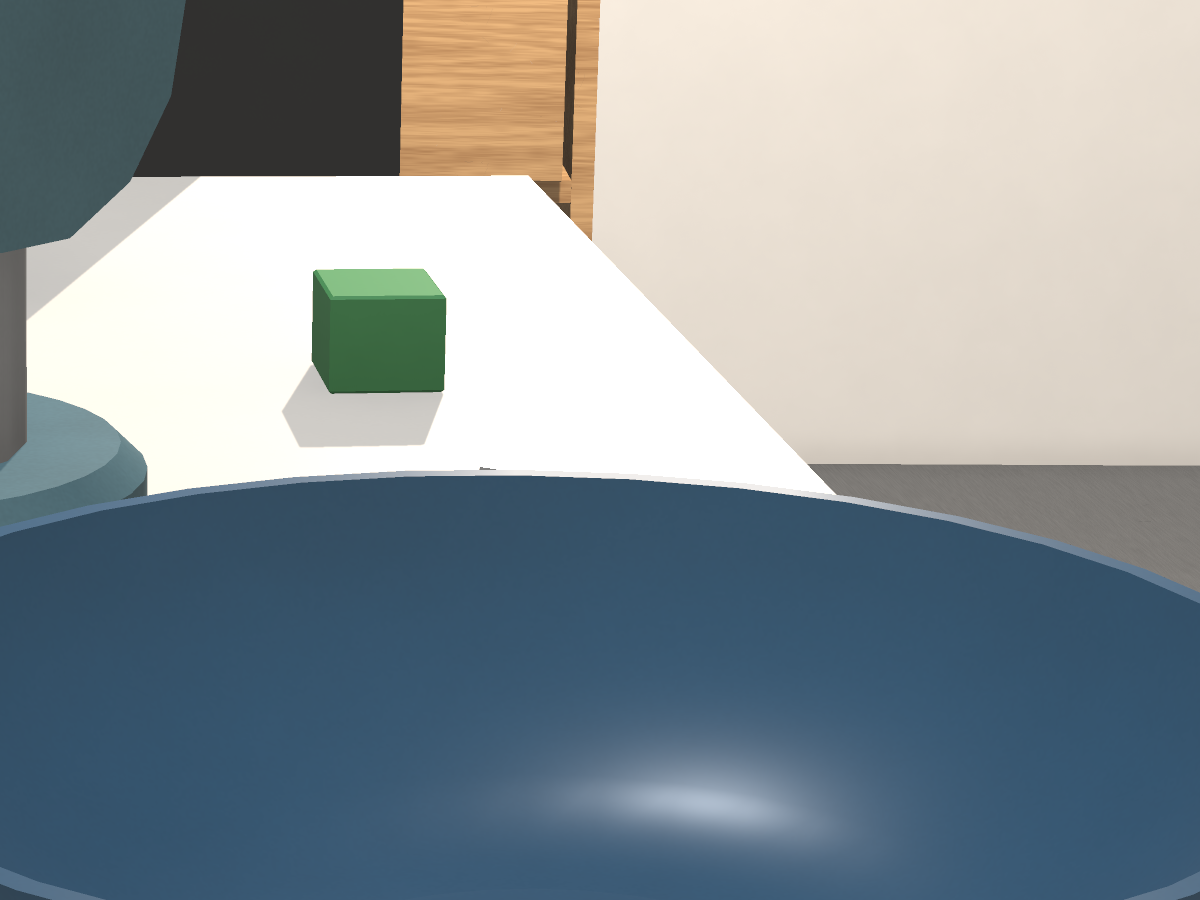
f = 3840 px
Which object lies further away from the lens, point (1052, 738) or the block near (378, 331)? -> the block near (378, 331)
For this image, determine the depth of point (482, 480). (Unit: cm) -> ~52.7 cm
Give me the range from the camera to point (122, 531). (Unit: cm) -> ~50.5 cm
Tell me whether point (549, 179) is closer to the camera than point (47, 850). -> no
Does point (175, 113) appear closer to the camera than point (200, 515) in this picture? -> no
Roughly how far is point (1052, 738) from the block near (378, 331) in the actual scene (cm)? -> ~28.7 cm
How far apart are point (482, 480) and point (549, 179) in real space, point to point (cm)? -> ~221.5 cm
